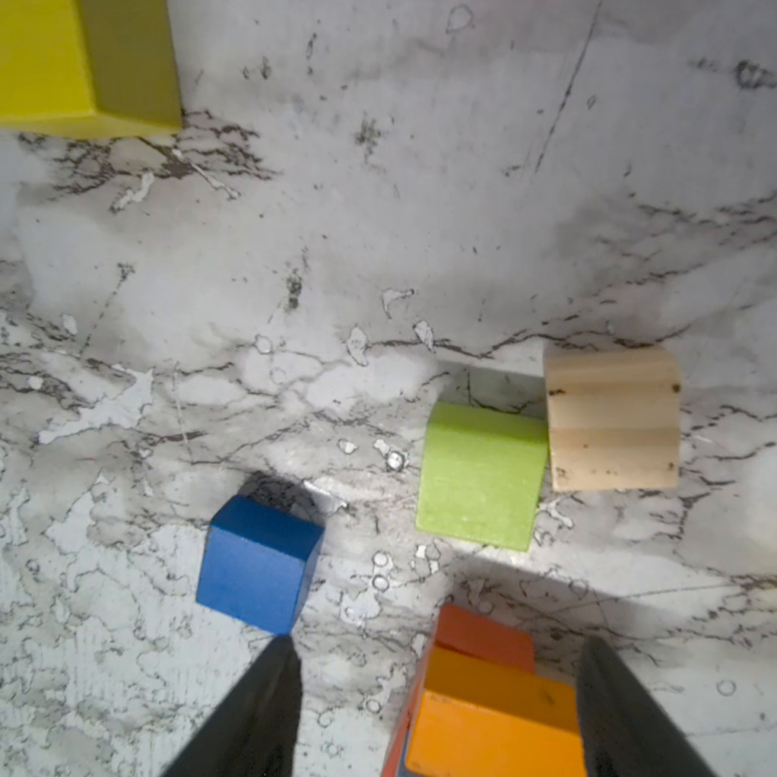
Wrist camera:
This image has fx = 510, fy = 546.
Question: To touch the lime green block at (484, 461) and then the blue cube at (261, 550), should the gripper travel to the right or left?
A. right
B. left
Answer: B. left

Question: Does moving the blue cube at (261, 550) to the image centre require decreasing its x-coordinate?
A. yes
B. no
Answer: B. no

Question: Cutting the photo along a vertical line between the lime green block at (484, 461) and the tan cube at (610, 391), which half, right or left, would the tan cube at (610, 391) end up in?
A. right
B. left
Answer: A. right

